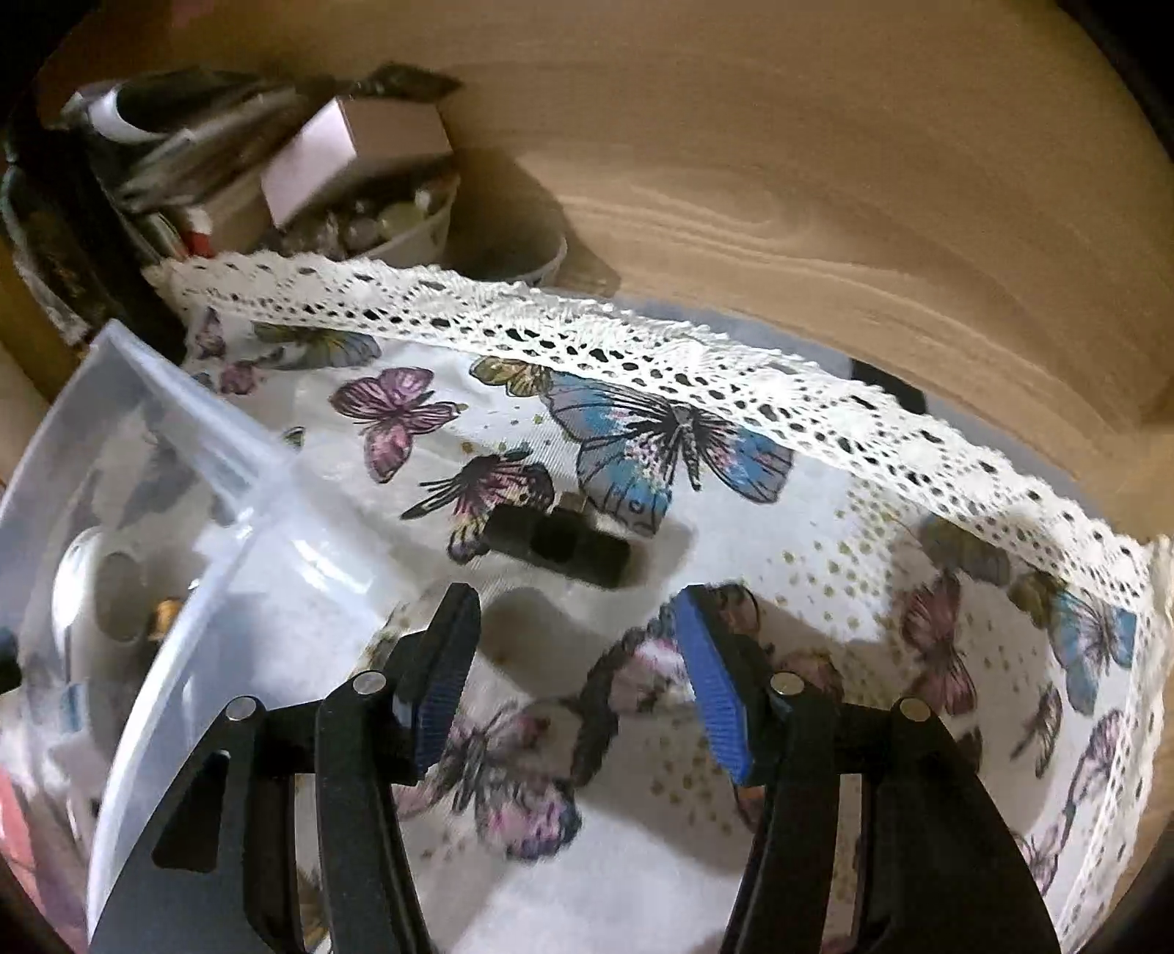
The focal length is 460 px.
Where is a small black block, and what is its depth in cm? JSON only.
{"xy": [558, 540], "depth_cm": 13.6}
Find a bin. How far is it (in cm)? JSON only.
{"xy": [213, 529], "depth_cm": 13.9}
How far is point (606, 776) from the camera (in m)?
0.103
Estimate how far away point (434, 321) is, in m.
0.166
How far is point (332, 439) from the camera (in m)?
0.154
